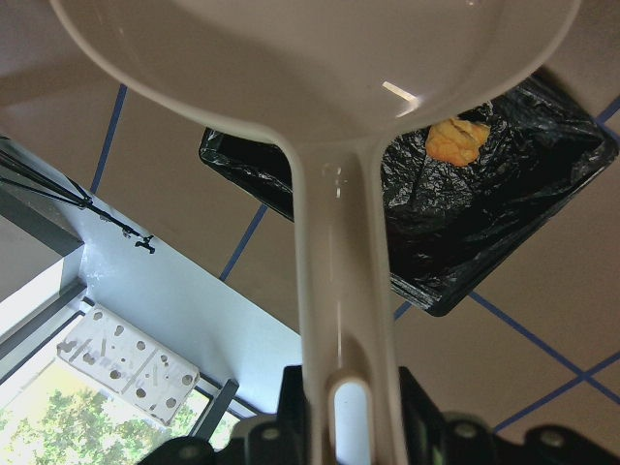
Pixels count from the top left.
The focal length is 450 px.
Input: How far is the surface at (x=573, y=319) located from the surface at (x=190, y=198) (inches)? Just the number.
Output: 21.0
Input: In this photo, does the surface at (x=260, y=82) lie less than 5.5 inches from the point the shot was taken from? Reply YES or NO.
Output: NO.
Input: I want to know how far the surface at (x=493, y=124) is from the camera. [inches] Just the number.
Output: 17.2
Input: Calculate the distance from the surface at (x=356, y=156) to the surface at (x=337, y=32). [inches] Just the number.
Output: 3.3
